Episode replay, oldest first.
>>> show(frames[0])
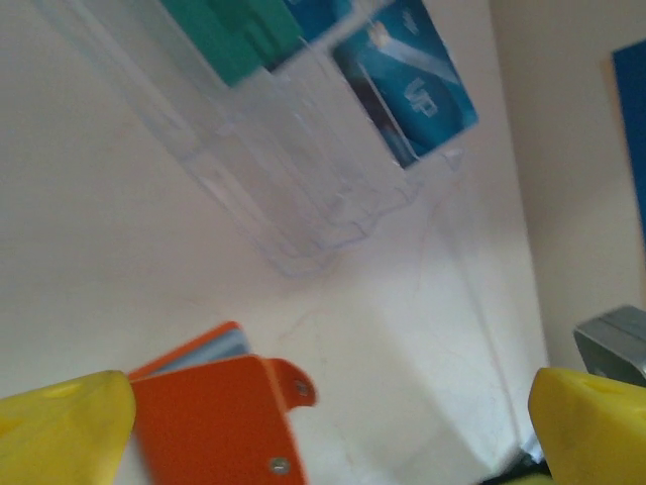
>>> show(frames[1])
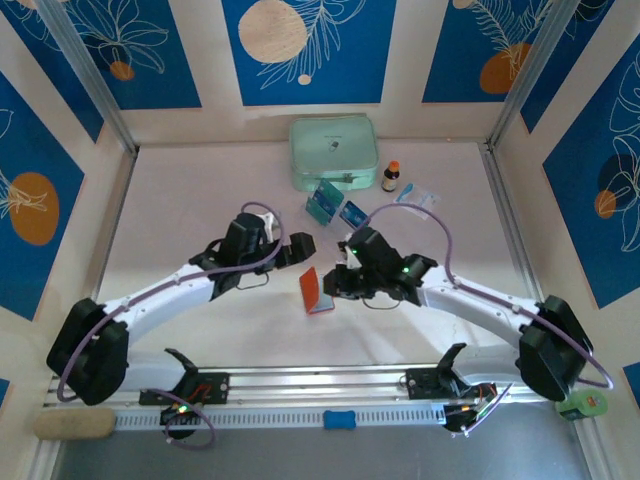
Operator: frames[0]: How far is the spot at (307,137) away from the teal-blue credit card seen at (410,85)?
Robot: 7.1 centimetres or so.
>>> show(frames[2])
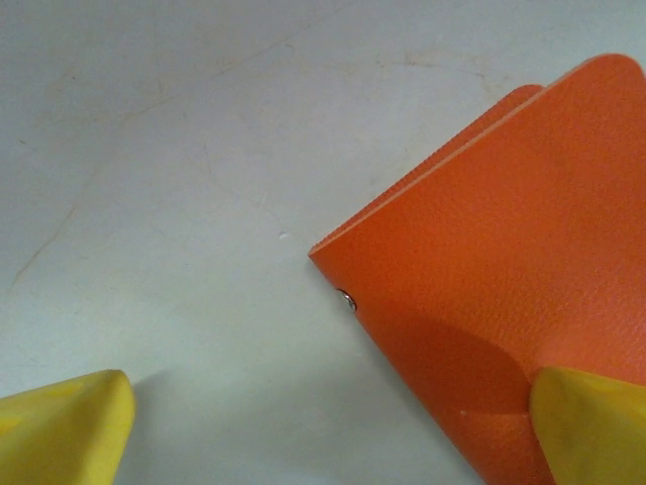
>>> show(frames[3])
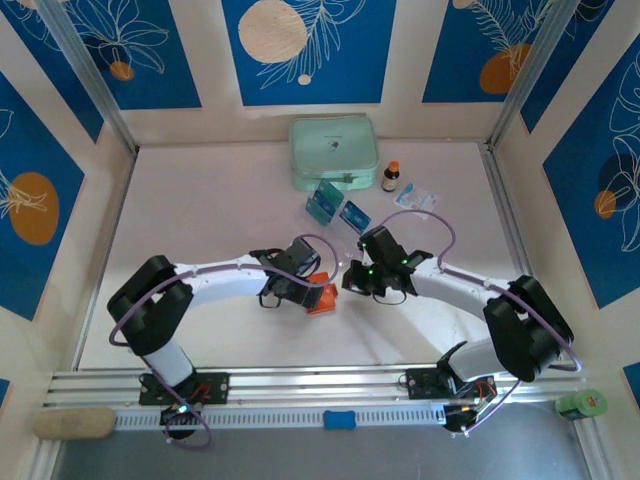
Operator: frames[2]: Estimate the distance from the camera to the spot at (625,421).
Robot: It's about 6.5 centimetres away.
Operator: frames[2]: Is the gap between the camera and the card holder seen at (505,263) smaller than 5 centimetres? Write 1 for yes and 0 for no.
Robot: 0
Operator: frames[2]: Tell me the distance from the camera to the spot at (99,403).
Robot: Close to 8.3 centimetres.
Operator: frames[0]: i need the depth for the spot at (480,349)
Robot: Its depth is about 43.9 centimetres.
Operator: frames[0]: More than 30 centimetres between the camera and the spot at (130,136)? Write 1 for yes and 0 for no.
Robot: 0
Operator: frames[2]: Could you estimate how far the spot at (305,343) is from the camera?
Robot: Estimated at 10.4 centimetres.
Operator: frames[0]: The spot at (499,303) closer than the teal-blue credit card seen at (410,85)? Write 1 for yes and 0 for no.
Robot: 0
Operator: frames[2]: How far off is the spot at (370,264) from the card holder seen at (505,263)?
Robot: It comes to 3.0 centimetres.
